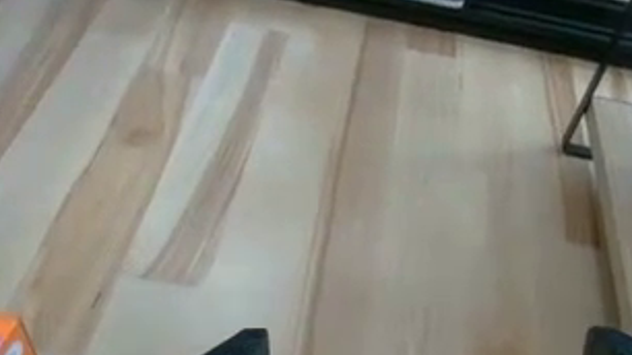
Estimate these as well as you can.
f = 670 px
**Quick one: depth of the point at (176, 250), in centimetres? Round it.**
Approximately 36 cm.

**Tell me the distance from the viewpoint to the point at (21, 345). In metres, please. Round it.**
Approximately 0.19 m.

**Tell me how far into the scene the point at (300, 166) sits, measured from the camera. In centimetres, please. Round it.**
Approximately 41 cm.

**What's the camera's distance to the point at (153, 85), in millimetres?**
Approximately 452 mm.

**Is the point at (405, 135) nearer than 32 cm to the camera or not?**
No.

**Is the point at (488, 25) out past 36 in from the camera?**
No.

